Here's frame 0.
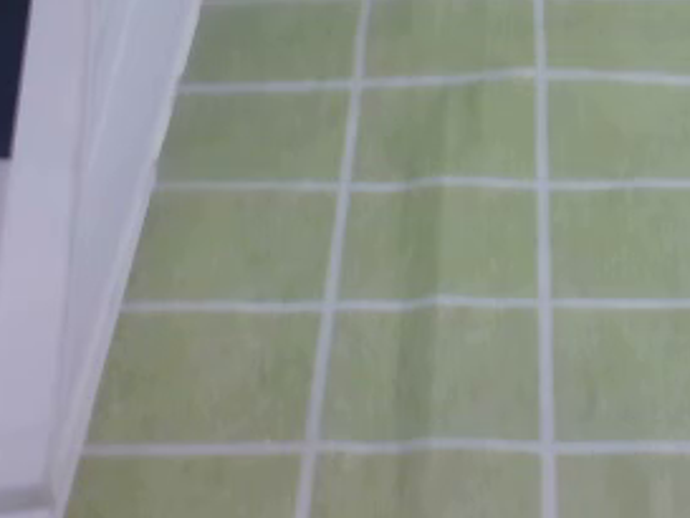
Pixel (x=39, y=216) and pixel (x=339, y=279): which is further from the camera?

pixel (x=339, y=279)

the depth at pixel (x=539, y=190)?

around 14.6 inches

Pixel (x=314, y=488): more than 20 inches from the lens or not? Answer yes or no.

no

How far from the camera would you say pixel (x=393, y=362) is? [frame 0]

around 13.3 inches

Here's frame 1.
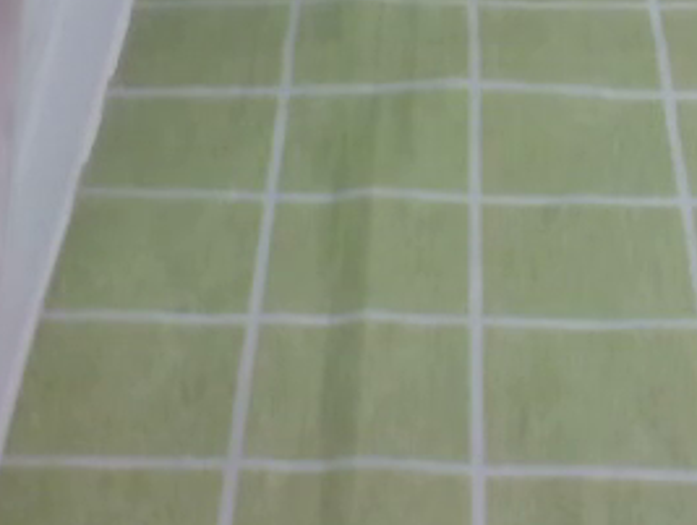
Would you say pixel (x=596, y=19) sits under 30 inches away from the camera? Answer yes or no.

yes

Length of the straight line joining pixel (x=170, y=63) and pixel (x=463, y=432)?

around 5.5 inches

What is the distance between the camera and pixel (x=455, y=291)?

around 13.9 inches

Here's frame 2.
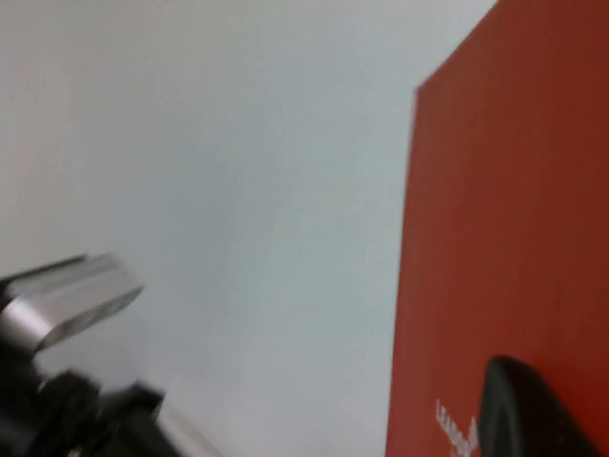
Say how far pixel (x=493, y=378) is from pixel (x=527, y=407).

around 0.7 inches

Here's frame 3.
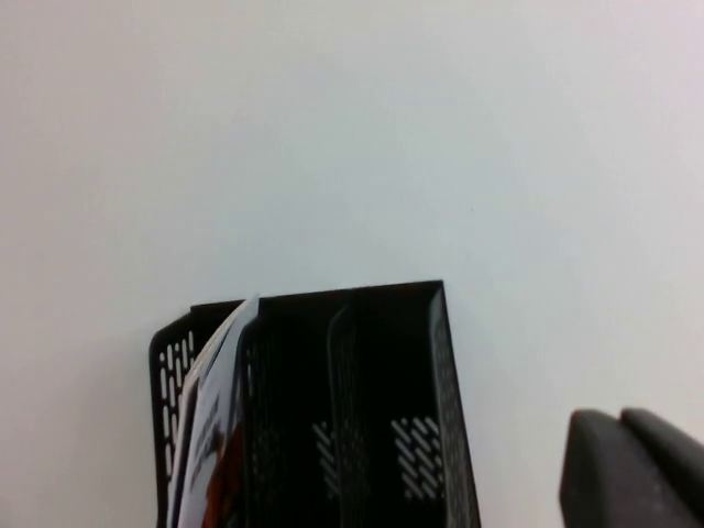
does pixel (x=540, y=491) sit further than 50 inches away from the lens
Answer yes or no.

no

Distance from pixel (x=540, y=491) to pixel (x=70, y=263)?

around 20.4 inches

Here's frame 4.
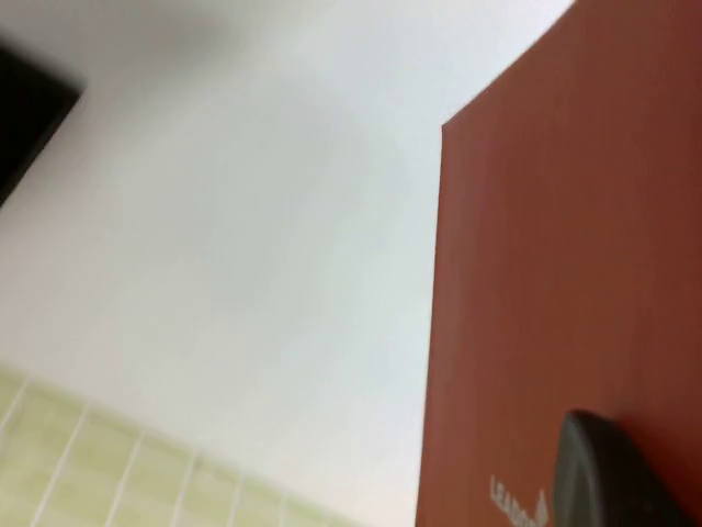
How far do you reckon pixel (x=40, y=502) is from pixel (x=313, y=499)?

around 10.4 inches

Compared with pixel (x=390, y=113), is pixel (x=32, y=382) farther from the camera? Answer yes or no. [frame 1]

no

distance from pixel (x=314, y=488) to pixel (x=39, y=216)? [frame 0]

around 5.3 inches

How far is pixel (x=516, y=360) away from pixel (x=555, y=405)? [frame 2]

around 0.8 inches

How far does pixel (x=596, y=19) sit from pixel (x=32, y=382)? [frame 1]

around 7.1 inches

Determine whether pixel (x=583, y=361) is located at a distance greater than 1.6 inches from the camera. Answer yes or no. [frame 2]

yes

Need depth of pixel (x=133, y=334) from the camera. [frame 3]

around 27.2 inches

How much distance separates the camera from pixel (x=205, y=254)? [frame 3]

around 26.2 inches

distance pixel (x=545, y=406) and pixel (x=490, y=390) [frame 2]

around 0.7 inches

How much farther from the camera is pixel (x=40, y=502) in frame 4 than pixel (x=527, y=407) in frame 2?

14.4 inches

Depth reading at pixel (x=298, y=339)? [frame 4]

around 20.4 inches

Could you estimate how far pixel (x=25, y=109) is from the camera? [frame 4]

around 15.2 inches

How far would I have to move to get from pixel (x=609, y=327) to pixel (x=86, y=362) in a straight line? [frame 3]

around 20.5 inches

